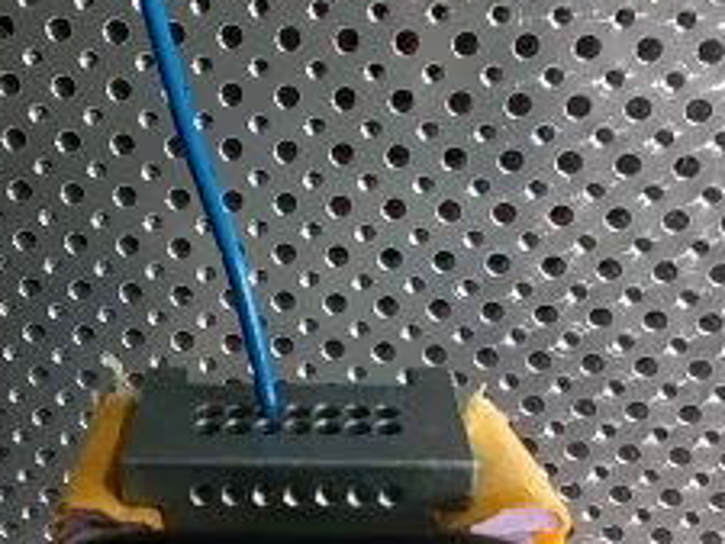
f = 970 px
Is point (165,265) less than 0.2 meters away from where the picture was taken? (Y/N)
N
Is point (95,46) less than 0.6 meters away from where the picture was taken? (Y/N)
Y
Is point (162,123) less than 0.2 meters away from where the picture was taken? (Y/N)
N
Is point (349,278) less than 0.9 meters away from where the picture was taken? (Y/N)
Y
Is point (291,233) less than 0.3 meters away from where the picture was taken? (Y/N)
N
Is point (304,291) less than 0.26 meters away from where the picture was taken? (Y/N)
N
